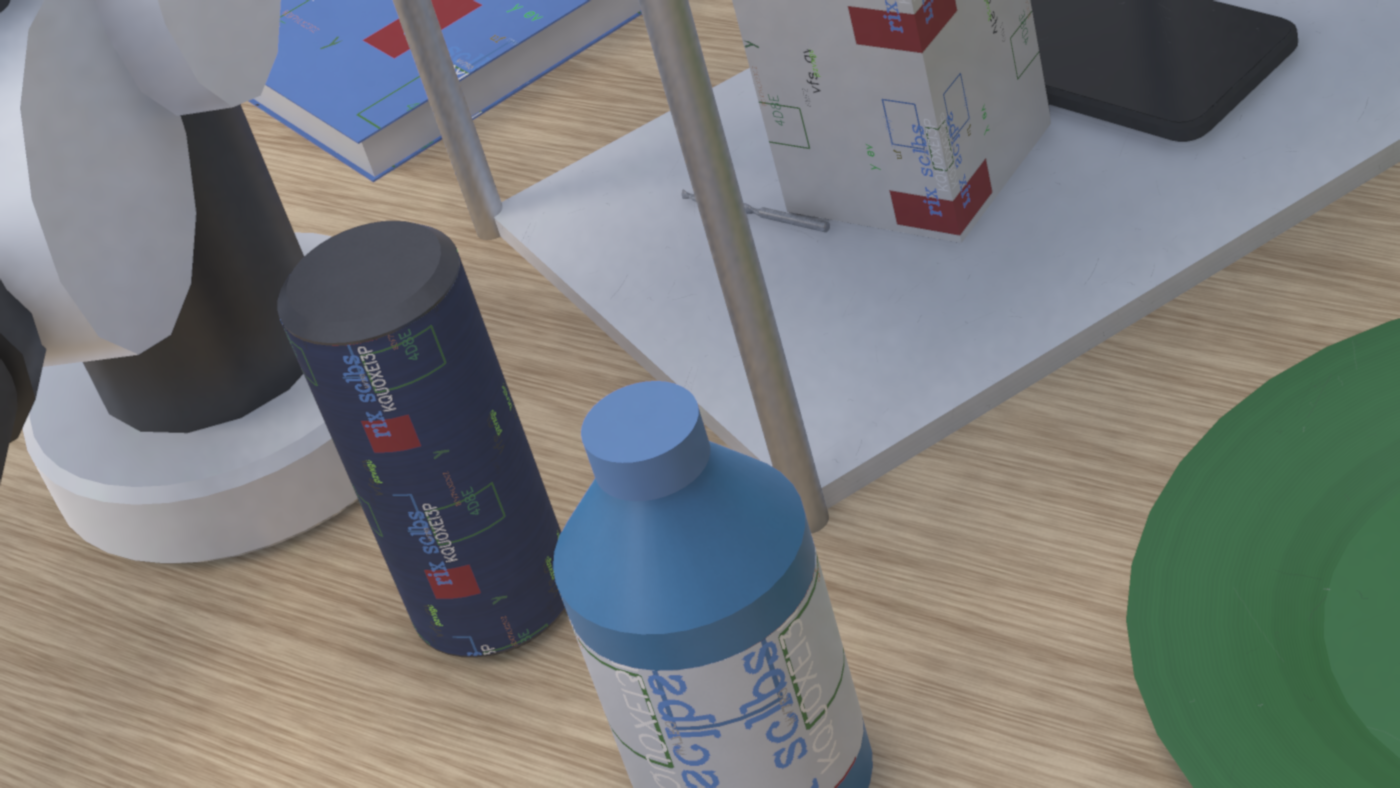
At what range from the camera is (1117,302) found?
0.806 m

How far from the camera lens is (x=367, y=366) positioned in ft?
2.243

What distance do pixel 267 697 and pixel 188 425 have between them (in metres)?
0.104

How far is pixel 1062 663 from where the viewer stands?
706 mm

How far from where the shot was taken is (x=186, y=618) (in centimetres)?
80.8

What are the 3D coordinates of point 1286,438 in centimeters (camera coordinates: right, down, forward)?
(17.3, 1.3, 73.5)

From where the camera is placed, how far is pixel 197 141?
77.3 centimetres

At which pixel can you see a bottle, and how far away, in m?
(704, 608), 0.616 m

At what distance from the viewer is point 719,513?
2.031 feet

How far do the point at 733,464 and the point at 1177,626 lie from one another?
14.3 cm

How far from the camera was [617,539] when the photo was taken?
2.035 ft

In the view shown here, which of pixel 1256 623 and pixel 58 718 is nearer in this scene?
pixel 1256 623

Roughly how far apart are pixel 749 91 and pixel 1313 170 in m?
0.223

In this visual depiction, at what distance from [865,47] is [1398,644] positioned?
26.2cm

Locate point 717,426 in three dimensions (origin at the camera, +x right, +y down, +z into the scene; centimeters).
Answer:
(0.6, 1.1, 81.1)

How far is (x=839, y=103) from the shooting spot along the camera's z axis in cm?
83.4

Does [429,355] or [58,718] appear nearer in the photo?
[429,355]

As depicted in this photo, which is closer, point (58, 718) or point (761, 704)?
point (761, 704)
